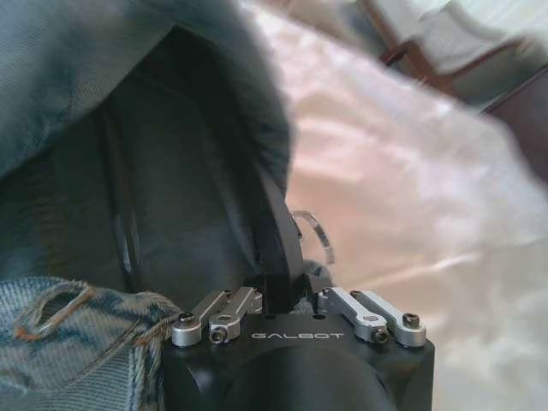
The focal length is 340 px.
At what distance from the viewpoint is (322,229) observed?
383 mm

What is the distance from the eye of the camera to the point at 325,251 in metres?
0.37

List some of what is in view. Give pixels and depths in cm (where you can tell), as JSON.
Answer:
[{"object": "clothes hanger", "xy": [274, 247]}, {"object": "small metal hook", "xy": [312, 232], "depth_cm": 37.1}]
